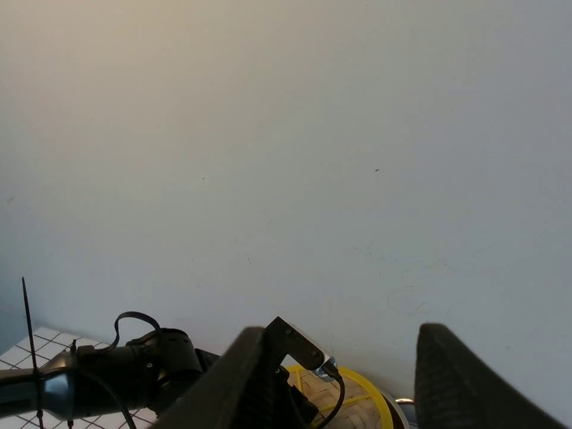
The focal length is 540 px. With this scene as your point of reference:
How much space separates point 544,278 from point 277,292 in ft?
1.262

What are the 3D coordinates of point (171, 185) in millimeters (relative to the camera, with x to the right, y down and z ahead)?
(-174, -45, 841)

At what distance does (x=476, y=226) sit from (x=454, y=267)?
68 mm

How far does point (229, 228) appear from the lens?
0.824 metres

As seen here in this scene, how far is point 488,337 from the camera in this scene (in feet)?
2.296

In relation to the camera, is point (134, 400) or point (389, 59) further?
point (389, 59)

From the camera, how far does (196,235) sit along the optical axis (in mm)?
861

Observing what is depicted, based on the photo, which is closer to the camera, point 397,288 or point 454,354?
point 454,354

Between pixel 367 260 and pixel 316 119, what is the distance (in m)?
0.204

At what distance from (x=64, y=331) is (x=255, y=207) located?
23.09 inches

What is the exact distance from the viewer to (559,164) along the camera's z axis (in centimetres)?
57.4

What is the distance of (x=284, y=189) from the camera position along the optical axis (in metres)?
0.751

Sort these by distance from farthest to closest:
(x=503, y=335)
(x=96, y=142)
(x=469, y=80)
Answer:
(x=96, y=142)
(x=503, y=335)
(x=469, y=80)

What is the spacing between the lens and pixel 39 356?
3.528 feet

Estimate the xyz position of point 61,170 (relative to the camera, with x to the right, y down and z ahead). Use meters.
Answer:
(-0.374, -0.074, 0.940)

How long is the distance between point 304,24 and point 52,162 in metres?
0.528

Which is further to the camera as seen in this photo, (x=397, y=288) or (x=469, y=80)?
(x=397, y=288)

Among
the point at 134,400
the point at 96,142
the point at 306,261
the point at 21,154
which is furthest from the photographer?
the point at 21,154

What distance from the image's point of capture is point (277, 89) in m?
0.693

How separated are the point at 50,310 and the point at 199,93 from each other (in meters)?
0.626

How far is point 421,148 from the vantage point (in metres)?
0.637

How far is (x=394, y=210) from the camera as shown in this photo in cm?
68.7

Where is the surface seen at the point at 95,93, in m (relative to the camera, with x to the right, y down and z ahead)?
(-0.284, -0.180, 0.838)
